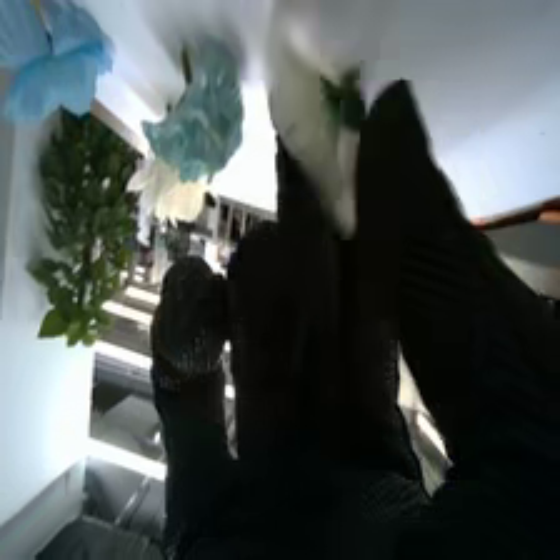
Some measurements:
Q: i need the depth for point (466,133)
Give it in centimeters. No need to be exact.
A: around 13 cm
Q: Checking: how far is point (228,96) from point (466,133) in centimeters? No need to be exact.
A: around 11 cm
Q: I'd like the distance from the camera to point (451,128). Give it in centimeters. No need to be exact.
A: around 13 cm
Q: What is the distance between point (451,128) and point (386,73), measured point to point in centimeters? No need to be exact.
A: around 4 cm
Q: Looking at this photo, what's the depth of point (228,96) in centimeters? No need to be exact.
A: around 12 cm
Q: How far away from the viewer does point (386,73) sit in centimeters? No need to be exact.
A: around 11 cm
